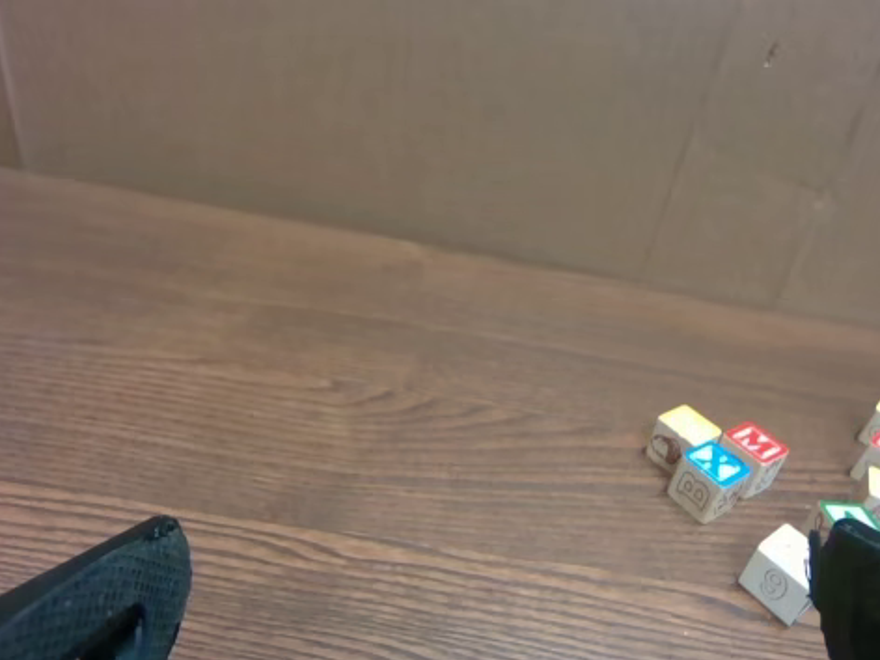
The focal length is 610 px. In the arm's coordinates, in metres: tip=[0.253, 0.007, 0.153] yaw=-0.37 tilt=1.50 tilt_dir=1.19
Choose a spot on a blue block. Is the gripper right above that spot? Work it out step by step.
Blue block: pixel (711, 474)
Going straight down, the gripper lands: below the picture
Error right in the picture ≈ 0.150 m
Error up in the picture ≈ 0.188 m
Picture right, in the arm's axes = (cos(yaw), sin(yaw)) = (cos(-0.37), sin(-0.37)) = (0.932, -0.362)
Picture up, in the arm's axes = (-sin(yaw), cos(yaw)) = (0.362, 0.932)
Move = error right × picture right + error up × picture up = 0.150 × (0.932, -0.362) + 0.188 × (0.362, 0.932) = (0.208, 0.121) m
Goal = tip + move = (0.253, 0.007) + (0.208, 0.121) = (0.461, 0.128) m
Length of the move = √(0.208² + 0.121²) = 0.241 m
Lined up (within 0.02 m)? 0.241 ≥ 0.02, so no
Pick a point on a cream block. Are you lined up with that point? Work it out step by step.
Cream block: pixel (776, 567)
Going straight down, the gripper lands: below the picture
Error right in the picture ≈ 0.168 m
Error up in the picture ≈ 0.132 m
Picture right, in the arm's axes = (cos(yaw), sin(yaw)) = (cos(-0.37), sin(-0.37)) = (0.932, -0.362)
Picture up, in the arm's axes = (-sin(yaw), cos(yaw)) = (0.362, 0.932)
Move = error right × picture right + error up × picture up = 0.168 × (0.932, -0.362) + 0.132 × (0.362, 0.932) = (0.204, 0.062) m
Goal = tip + move = (0.253, 0.007) + (0.204, 0.062) = (0.457, 0.069) m
Length of the move = √(0.204² + 0.062²) = 0.213 m
Lined up (within 0.02 m)? 0.213 ≥ 0.02, so no
